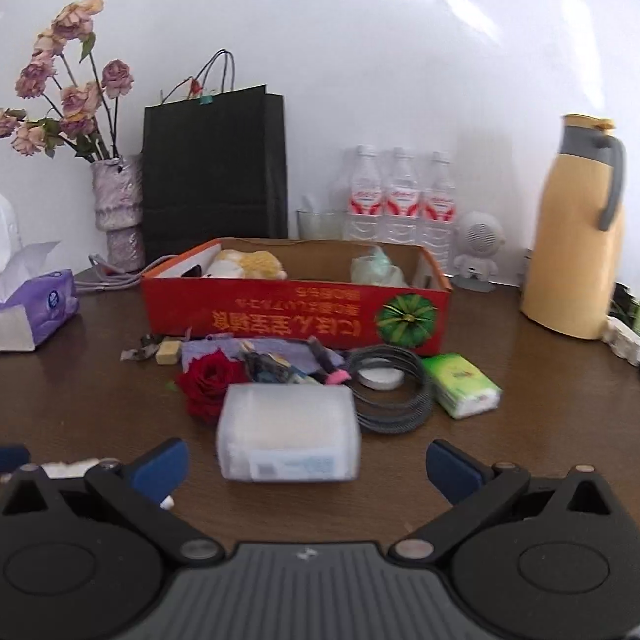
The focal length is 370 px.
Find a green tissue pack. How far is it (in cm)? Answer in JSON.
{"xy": [462, 385], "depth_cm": 28.6}
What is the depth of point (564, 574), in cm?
4.1
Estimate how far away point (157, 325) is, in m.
0.405
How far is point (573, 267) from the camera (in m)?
0.383
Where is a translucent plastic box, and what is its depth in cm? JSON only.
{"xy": [289, 433], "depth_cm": 21.4}
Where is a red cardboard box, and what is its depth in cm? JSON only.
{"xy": [294, 315], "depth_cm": 36.8}
